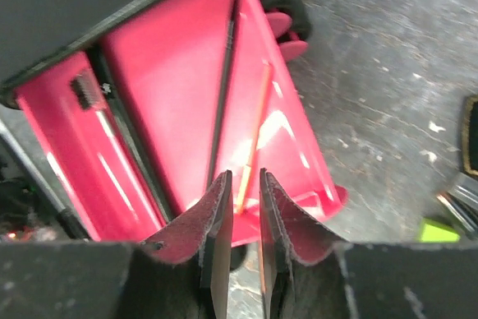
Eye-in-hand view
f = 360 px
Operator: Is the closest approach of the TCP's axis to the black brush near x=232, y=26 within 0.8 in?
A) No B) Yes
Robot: B
